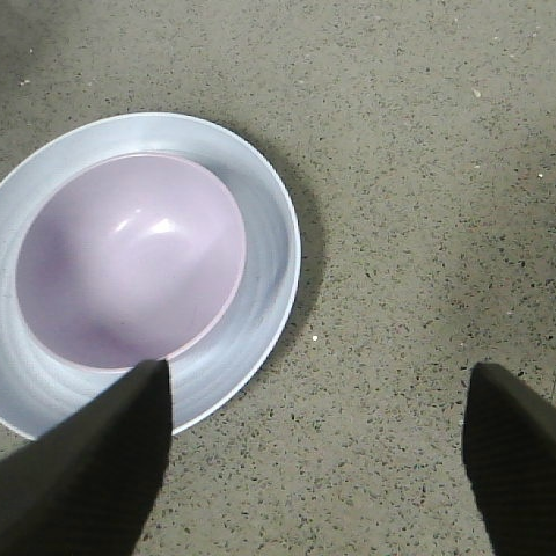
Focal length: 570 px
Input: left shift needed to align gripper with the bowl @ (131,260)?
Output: Yes.
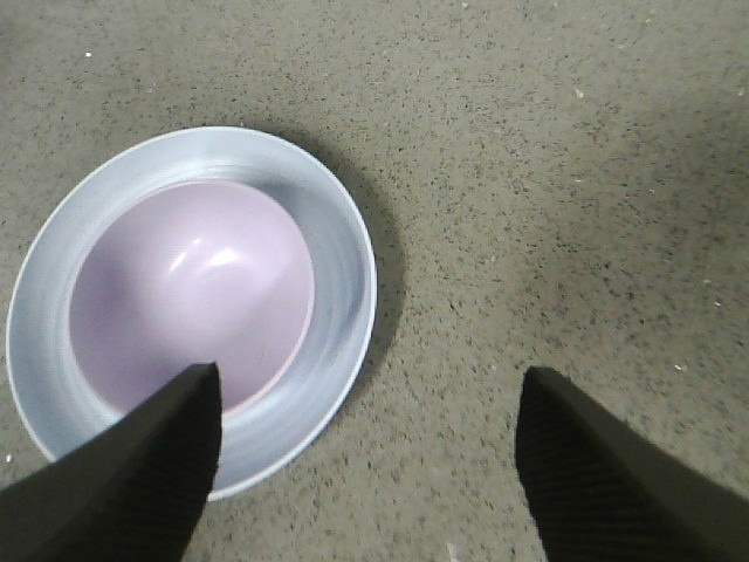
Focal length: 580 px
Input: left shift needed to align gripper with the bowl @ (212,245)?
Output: Yes.
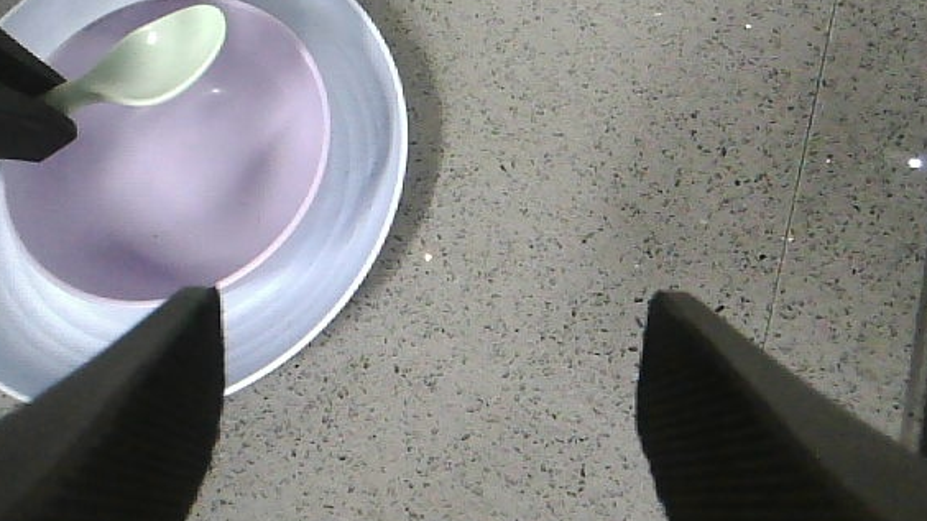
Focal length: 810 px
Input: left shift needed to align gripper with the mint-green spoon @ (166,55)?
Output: Yes.
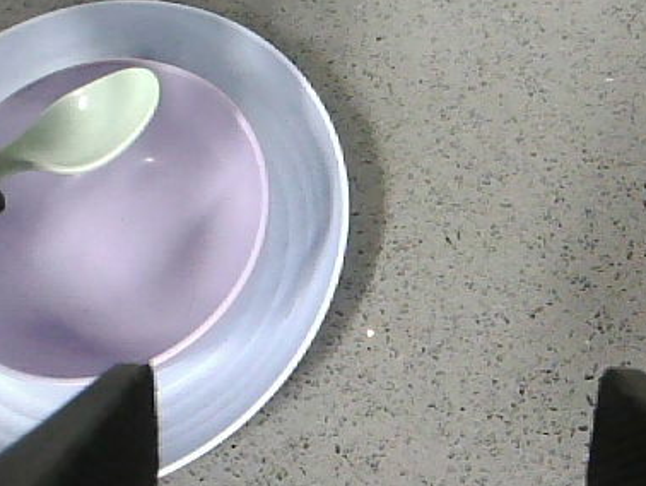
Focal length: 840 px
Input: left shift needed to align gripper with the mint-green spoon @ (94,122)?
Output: Yes.
